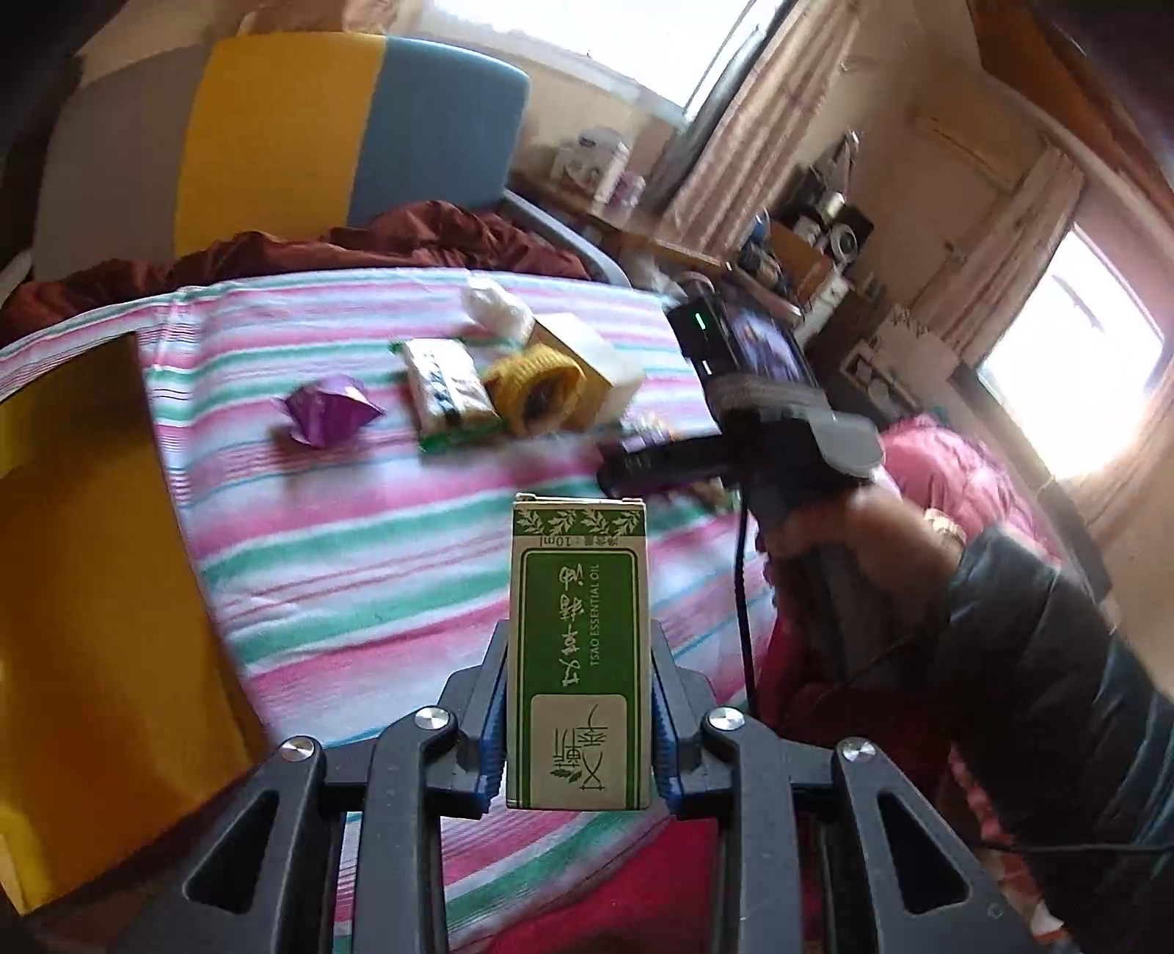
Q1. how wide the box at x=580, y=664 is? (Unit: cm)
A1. around 2.9 centimetres

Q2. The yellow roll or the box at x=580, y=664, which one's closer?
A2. the box

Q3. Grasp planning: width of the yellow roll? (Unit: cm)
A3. around 6.4 centimetres

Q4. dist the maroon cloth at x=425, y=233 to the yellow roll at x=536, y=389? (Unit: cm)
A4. around 44.6 centimetres

